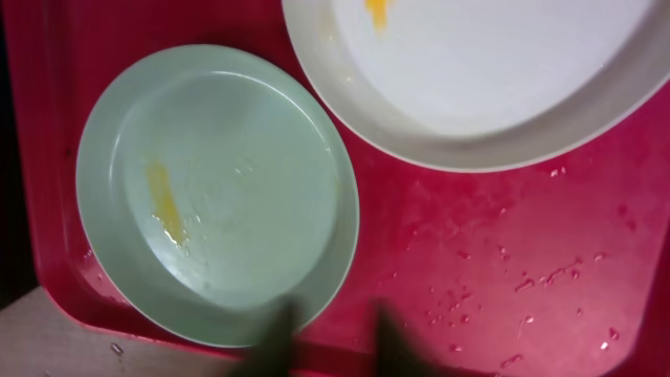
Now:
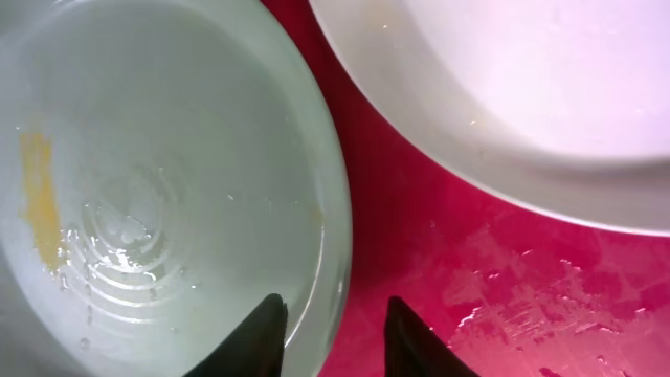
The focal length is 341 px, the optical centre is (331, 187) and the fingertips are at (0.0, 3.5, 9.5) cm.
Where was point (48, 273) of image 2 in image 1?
[176, 247]
